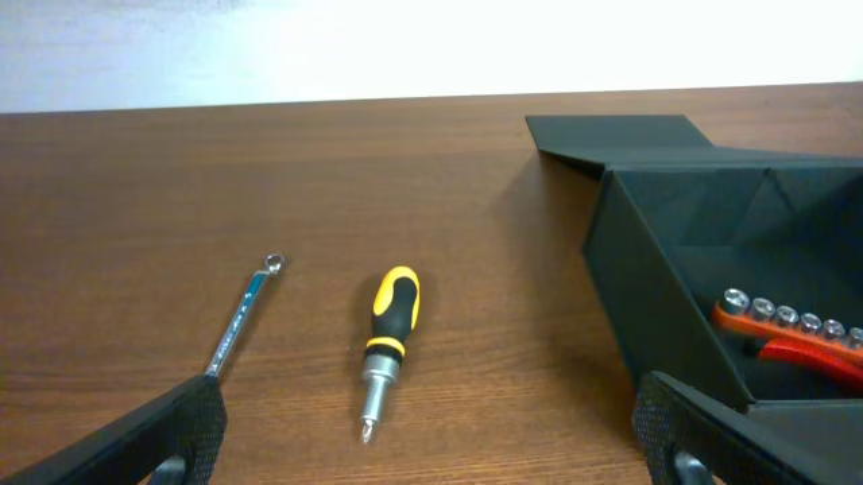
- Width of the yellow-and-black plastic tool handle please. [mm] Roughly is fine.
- 27 mm
